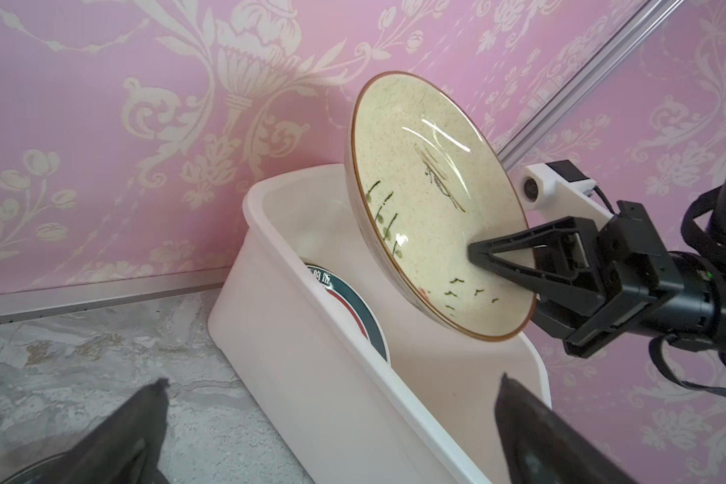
**Question:** Estimate the distance from the fingertips to the white plastic bin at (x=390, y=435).
**Answer:** roughly 218 millimeters

**Question:** How far left or right should I steer the arm to line up with the cream speckled plate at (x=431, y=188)?
**Answer:** About 78 millimeters to the right, I think.

**Question:** How far does the hand need to go straight ahead to be even with the cream speckled plate?
**Answer:** About 172 millimeters, forward only.

